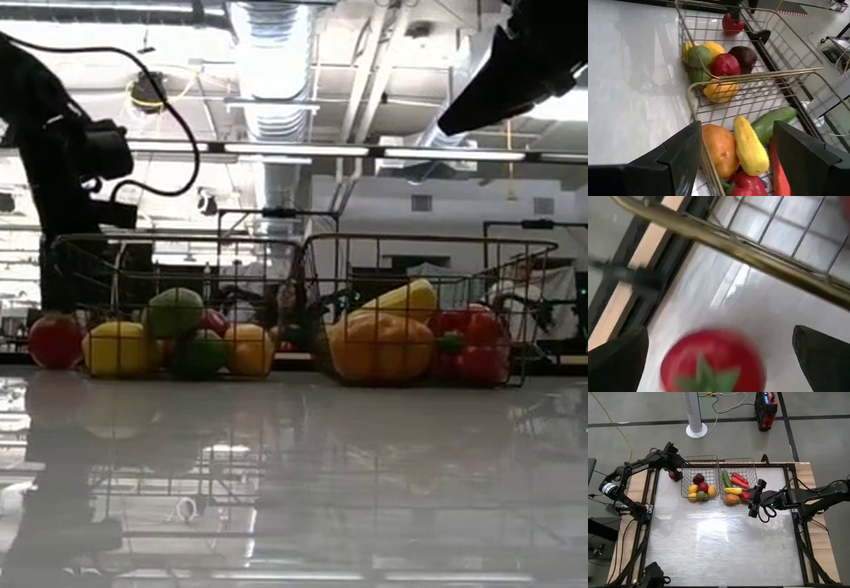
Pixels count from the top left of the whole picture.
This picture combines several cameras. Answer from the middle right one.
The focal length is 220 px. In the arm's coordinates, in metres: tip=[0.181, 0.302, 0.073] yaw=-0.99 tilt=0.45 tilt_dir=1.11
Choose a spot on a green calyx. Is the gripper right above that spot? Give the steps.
Green calyx: at (712, 374)
Spot straight below the gripper: (734, 324)
Gap right in the picture ≈ -0.008 m
Gap up in the picture ≈ -0.025 m
Picture right, in the arm's axes = (cos(yaw), sin(yaw)) = (cos(-0.99), sin(-0.99)) = (0.549, -0.836)
Picture up, in the arm's axes = (-sin(yaw), cos(yaw)) = (0.836, 0.549)
Move = gap right × picture right + gap up × picture up = -0.008 × (0.549, -0.836) + (-0.025) × (0.836, 0.549) = (-0.025, -0.007) m
New position = tip + move = (0.181, 0.302) + (-0.025, -0.007) = (0.156, 0.295) m
Distance to move = √((-0.025)² + (-0.007)²) = 0.026 m
Lined up (within 0.02 m)? 0.026 ≥ 0.02, so no
